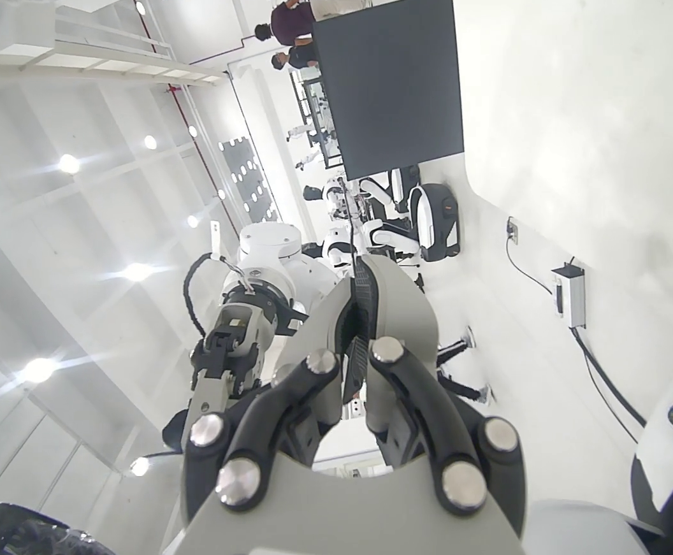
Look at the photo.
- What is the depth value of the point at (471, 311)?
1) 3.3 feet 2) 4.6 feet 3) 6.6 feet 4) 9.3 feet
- 4)
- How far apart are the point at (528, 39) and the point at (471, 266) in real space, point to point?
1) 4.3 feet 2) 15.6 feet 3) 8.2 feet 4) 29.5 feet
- 3)
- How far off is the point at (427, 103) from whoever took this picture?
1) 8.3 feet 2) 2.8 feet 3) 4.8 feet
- 3)
